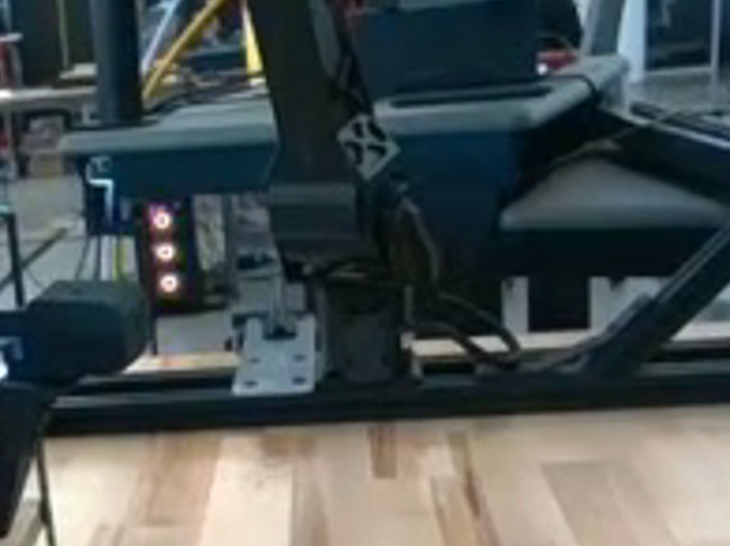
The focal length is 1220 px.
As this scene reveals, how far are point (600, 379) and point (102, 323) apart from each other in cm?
34.7

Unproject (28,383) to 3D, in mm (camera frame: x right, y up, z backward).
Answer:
(-131, -42, -459)

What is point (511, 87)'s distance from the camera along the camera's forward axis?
110.4 cm

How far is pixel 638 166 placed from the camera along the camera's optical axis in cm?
102.6

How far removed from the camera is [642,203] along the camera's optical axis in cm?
91.9

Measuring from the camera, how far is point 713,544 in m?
0.547

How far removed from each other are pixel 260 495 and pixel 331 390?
12.6 centimetres

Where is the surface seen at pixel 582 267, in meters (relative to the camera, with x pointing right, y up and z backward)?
(0.144, 0.001, -0.911)

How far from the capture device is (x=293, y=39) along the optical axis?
0.617m

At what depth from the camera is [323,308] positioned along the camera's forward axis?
0.719 m

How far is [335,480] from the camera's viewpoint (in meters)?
0.606

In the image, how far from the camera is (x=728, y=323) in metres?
0.798

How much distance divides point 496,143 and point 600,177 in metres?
0.100

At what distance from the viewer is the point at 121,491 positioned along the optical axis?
23.65 inches

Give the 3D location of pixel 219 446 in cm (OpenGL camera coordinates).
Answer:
(-7.9, -9.3, -65.1)

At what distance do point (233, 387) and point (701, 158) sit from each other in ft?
1.343
